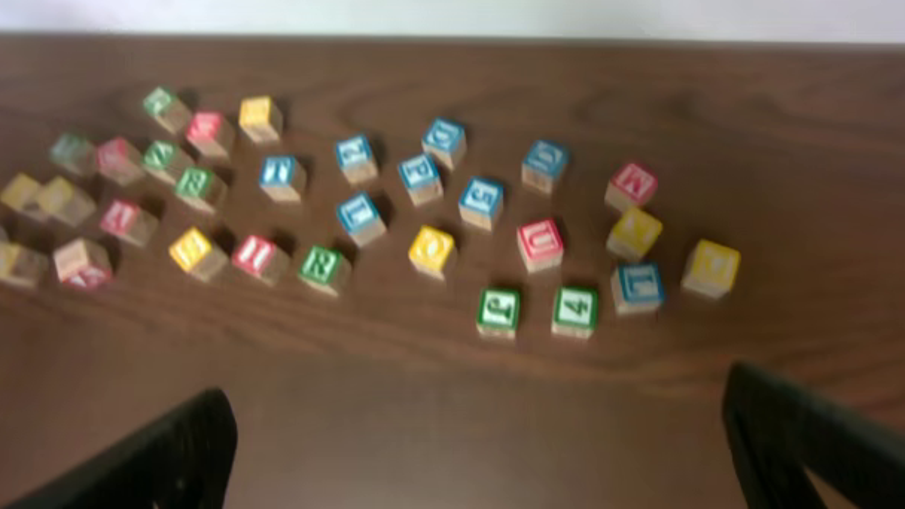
Question: Left or right: which way does the yellow-faced cube at (432, 253) travel to reach the green-marked cube at (578, 301) in this shot?
Answer: Right.

Question: Relative to the line the gripper points along, is the blue-lettered cube at (445, 139) more than 2 cm off? True or false?
Answer: True.

Question: To land on the blue-lettered cube at (445, 139), should the yellow-faced cube at (432, 253) move up or down on screen?
Answer: Up.

